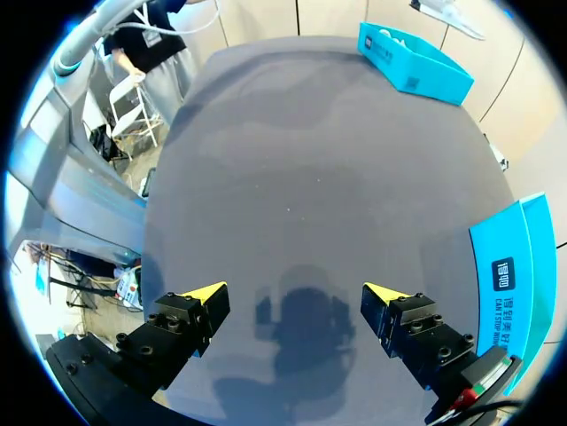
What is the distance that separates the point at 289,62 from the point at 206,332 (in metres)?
0.678

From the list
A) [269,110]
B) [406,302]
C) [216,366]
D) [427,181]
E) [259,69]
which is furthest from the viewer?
[259,69]

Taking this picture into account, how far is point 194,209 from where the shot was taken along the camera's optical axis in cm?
29.2

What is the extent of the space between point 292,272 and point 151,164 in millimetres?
1870

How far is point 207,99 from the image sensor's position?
40.5 cm

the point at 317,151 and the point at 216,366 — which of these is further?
the point at 317,151

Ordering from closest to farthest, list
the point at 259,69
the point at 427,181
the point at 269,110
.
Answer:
the point at 427,181 < the point at 269,110 < the point at 259,69

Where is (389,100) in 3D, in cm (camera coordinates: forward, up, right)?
(36.4, 30.1, 23.9)

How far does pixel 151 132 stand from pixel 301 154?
200.6 cm

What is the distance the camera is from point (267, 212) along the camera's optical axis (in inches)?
11.10

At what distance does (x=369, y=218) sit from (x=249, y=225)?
184 millimetres

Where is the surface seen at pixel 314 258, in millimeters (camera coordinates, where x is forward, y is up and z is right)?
(255, -56, 25)

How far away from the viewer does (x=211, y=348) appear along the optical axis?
21.5cm

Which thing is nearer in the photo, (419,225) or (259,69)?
(419,225)

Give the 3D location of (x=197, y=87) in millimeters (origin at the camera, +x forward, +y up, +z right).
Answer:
(446, 439, -332)

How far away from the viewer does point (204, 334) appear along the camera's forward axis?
69 millimetres

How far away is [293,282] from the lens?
246 mm

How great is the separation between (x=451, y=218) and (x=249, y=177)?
37.8cm

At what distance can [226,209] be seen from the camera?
0.288 m

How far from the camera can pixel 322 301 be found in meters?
0.235

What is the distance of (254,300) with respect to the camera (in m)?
0.240

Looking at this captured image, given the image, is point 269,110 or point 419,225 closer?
point 419,225

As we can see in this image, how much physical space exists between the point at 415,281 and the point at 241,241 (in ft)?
0.898
